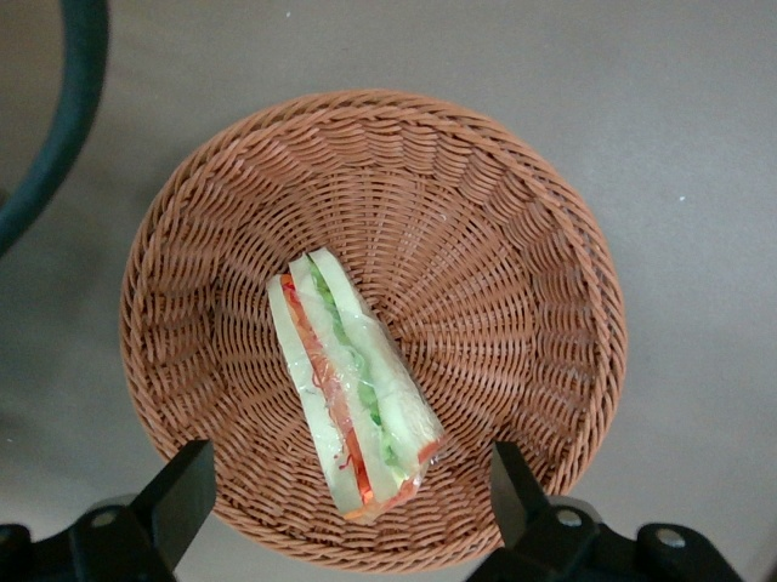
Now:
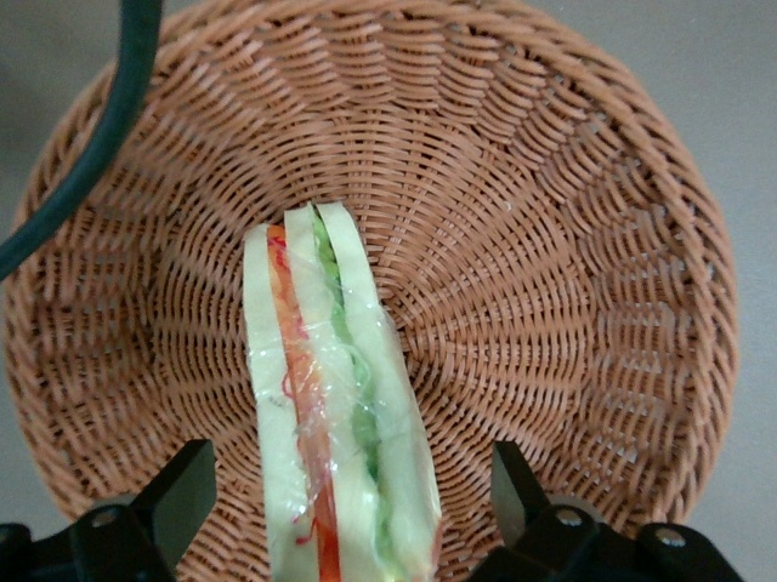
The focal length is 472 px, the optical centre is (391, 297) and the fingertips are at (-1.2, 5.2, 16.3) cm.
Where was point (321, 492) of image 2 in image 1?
[348, 437]
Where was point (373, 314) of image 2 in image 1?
[360, 321]
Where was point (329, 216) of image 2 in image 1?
[320, 259]
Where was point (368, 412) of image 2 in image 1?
[367, 385]
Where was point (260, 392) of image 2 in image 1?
[299, 388]
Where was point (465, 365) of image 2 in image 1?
[442, 337]
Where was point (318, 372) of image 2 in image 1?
[332, 367]
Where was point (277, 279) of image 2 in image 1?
[294, 313]
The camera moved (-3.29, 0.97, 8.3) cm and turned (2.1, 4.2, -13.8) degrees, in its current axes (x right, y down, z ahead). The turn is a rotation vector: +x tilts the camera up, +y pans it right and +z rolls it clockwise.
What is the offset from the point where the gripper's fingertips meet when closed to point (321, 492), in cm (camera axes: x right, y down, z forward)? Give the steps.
Match in image 1: (348, 437)
Lens distortion: small
Without the rotation = (348, 437) rotated by (-2.1, -4.2, 13.8) degrees = (277, 439)
Disparity in y = 439 - 492 = -53 px
Pixels from centre = 439 - 297 = 142 px
Depth = (focal length · move down - pixels from centre · move ahead) / disparity = (472 · 0.97 - 142 · 8.3) / (-53) = (457.84 - 1178.6) / (-53) = -720.76 / (-53) = 13.6 cm
Right of the camera = (x - centre x) · depth / focal length = (321 - 391) · 13.6 / 472 = -2.0 cm
Down from the camera = (y - centre y) · depth / focal length = (492 - 297) · 13.6 / 472 = 5.6 cm
Offset = (right, down, depth) - fingertips = (-2.0, 5.6, 13.6) - (-1.2, 5.2, 16.3) = (-0.8, 0.4, -2.7) cm
Between the fingers? maybe
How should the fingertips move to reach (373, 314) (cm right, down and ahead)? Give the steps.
Match in image 1: (360, 321)
Lens distortion: small
Without the rotation = (360, 321) rotated by (-2.1, -4.2, 13.8) degrees = (318, 326)
Disparity in x = 318 - 373 = -55 px
Pixels from centre = 318 - 391 = -73 px
Depth = (focal length · move right - pixels from centre · move ahead) / disparity = (472 · (-3.29) - (-73) · 8.3) / (-55) = (-1552.88 - (-605.9)) / (-55) = -946.98 / (-55) = 17.2 cm
Right of the camera = (x - centre x) · depth / focal length = (373 - 391) · 17.2 / 472 = -0.7 cm
Down from the camera = (y - centre y) · depth / focal length = (314 - 297) · 17.2 / 472 = 0.6 cm
Offset = (right, down, depth) - fingertips = (-0.7, 0.6, 17.2) - (-1.2, 5.2, 16.3) = (0.5, -4.6, 0.9) cm
Between the fingers? no
